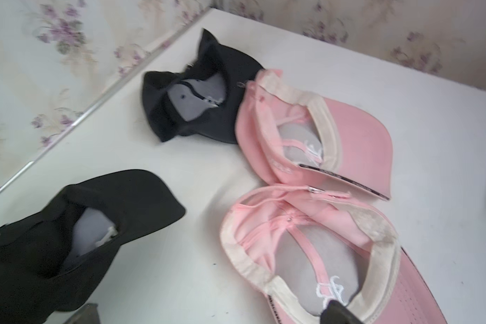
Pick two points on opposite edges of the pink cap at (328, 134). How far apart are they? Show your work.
True span: about 25.7 cm
Endpoints: (236, 122), (391, 143)
Apparent span = sqrt((391 - 236)^2 + (143 - 122)^2) = 156 px
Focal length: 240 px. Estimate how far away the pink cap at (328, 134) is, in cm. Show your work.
Distance = focal length * true span / apparent span = 240 * 25.7 / 156 = 39.5 cm
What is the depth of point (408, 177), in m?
0.37
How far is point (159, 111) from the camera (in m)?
0.41
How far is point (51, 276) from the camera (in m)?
0.33
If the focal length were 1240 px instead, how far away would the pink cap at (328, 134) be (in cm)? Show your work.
Distance = focal length * true span / apparent span = 1240 * 25.7 / 156 = 204.3 cm
